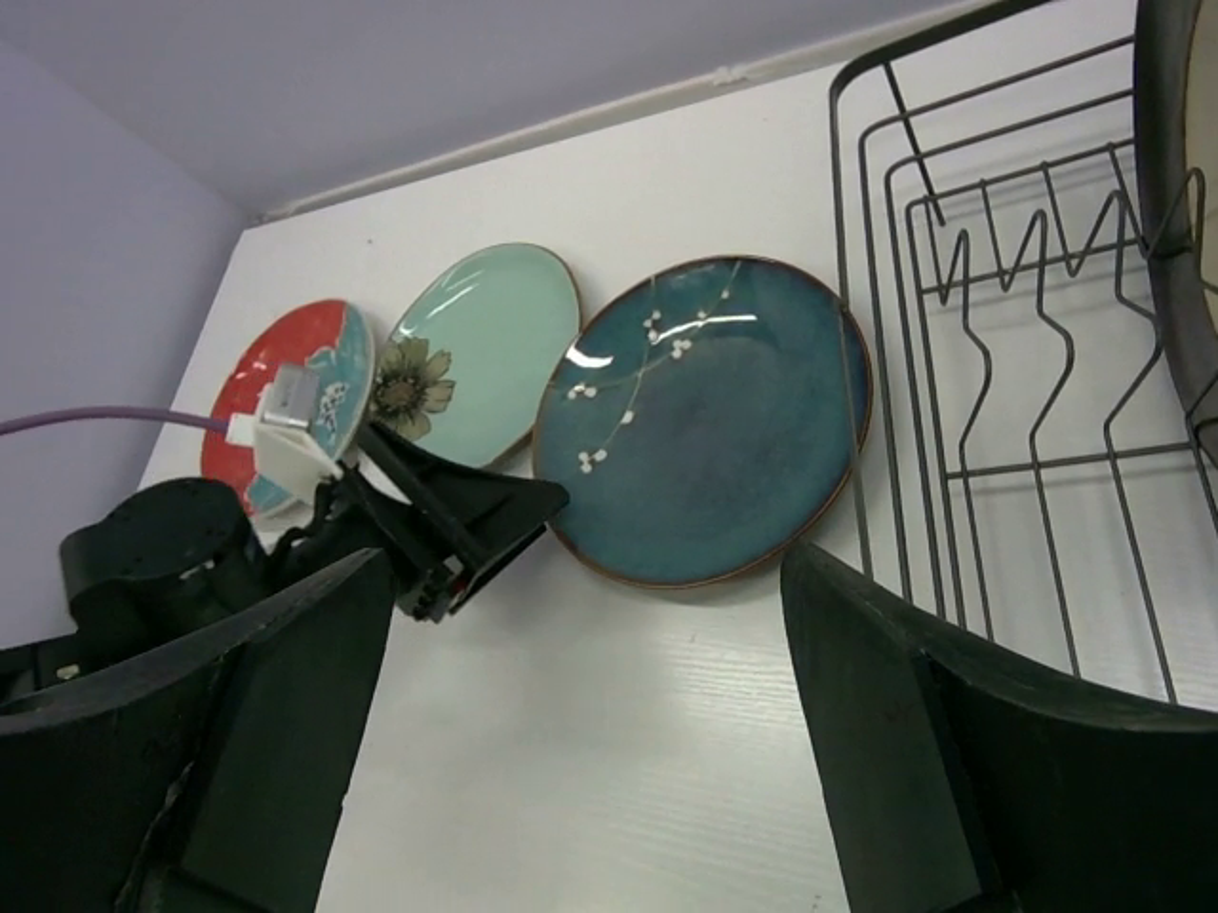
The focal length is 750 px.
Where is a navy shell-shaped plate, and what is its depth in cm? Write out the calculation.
Location: (705, 407)
Edges: (573, 552), (831, 293)
Apparent size = √((831 − 573)² + (552 − 293)²) = 366 px
True size ≈ 21.2 cm
Distance = focal length × true size / apparent size = 750 × 21.2 / 366 = 43.4 cm
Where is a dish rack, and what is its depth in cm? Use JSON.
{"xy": [1034, 484], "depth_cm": 35.7}
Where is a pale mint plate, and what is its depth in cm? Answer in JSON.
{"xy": [467, 362], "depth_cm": 58.7}
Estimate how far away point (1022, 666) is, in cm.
8.5
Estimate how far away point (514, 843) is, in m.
0.42
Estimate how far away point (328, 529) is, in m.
0.39
